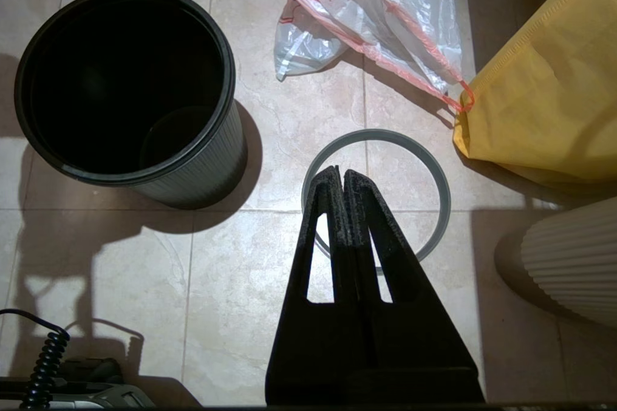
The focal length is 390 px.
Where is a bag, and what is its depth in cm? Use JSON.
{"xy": [384, 16], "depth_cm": 59.9}
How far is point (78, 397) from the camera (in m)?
0.383
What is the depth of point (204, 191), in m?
0.581
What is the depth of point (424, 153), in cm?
67.2
